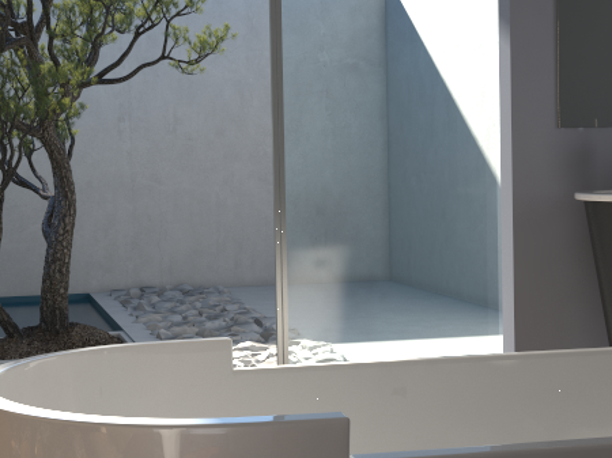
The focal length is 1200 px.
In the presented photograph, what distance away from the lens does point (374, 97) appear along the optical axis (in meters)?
4.61

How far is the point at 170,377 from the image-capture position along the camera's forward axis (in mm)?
2732

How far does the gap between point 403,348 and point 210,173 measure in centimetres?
592

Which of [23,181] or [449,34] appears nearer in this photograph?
[449,34]

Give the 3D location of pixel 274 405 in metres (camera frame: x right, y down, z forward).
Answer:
(-0.08, 0.41, 2.81)

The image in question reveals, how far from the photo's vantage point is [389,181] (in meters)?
4.64

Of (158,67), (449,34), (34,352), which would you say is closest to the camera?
(449,34)

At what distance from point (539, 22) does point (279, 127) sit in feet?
3.50

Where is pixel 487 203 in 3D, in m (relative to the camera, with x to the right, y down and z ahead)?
(0.70, -0.10, 4.76)

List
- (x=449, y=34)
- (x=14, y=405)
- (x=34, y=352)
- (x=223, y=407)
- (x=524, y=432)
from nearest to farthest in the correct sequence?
(x=14, y=405)
(x=223, y=407)
(x=524, y=432)
(x=449, y=34)
(x=34, y=352)

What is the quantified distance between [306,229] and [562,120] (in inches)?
41.6

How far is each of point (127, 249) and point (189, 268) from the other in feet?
1.88

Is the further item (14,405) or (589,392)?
(589,392)

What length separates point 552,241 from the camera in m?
4.71

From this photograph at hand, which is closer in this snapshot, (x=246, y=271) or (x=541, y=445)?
(x=541, y=445)

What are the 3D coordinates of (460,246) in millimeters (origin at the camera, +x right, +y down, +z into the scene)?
(590, 67, 4736)

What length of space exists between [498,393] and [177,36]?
3911 millimetres

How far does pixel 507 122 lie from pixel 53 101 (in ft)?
9.10

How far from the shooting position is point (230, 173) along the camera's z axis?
10.5 metres

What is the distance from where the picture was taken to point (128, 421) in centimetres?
191

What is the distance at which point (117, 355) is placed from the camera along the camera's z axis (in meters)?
2.68

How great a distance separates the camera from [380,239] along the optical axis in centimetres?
464

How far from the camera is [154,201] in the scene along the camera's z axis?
33.7 ft
